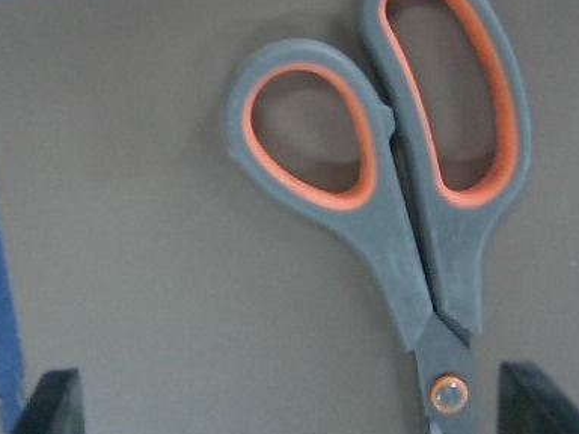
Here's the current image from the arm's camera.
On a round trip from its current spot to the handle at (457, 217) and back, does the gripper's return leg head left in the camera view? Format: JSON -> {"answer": "yes"}
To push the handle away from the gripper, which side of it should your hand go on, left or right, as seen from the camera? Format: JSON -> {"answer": "left"}
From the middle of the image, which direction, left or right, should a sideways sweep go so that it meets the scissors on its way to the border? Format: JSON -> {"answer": "right"}
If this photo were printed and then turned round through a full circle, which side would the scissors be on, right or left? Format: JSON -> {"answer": "right"}
